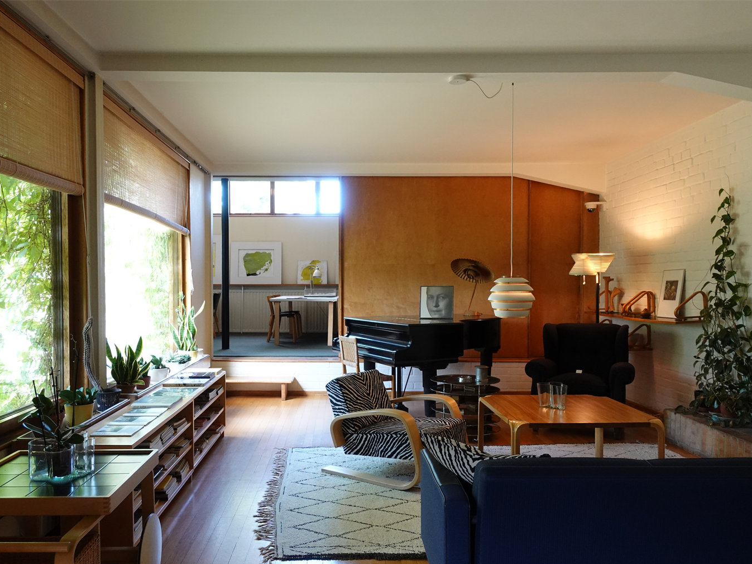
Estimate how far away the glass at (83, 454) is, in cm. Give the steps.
Opposite edges: (84, 432), (84, 475)
Physical span ≈ 18.5 cm
Span in pixels = 475 - 432 = 43 px
Focal length ≈ 590 px
Distance = focal length · physical span / span in pixels = 590 · 18.5 / 43 = 253.8 cm
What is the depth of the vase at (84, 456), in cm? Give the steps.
Opposite edges: (84, 431), (84, 475)
Physical span ≈ 19.1 cm
Span in pixels = 475 - 431 = 44 px
Distance = focal length · physical span / span in pixels = 590 · 19.1 / 44 = 256.1 cm
